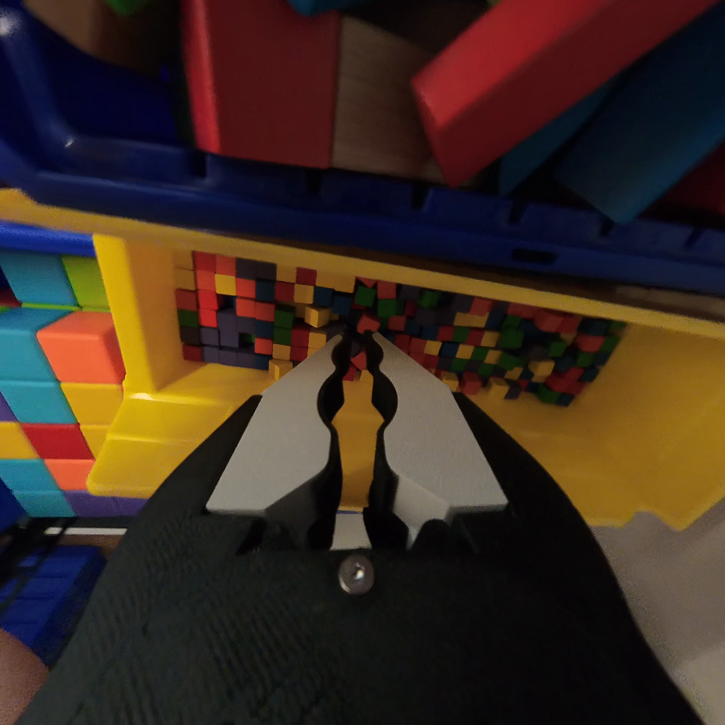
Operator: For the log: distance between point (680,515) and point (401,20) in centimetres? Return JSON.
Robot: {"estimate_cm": 23.3}
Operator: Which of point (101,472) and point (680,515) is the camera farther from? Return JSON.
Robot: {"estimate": "point (680,515)"}
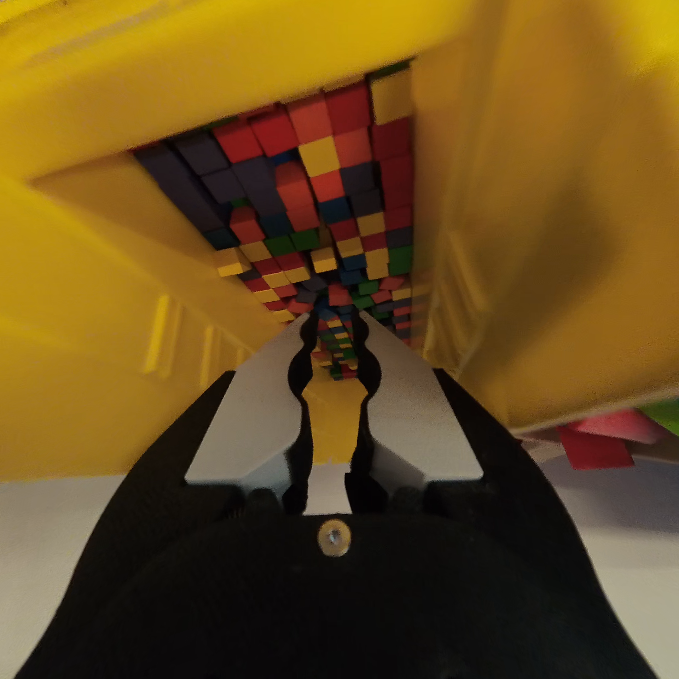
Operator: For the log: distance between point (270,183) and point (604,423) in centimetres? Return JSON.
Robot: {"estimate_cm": 15.1}
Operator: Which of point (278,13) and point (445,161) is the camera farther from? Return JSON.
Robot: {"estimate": "point (445,161)"}
